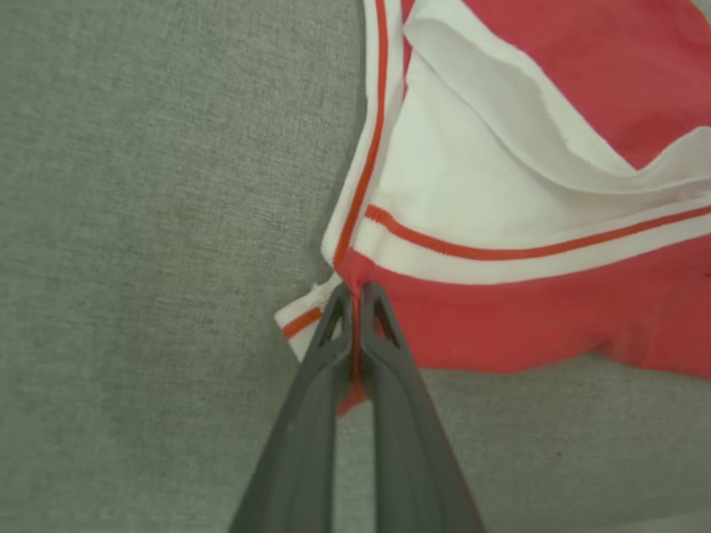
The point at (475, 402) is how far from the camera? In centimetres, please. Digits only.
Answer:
12.5
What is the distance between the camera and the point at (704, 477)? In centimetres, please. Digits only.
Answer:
16.6
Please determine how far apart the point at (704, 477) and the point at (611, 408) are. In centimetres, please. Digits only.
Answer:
8.6
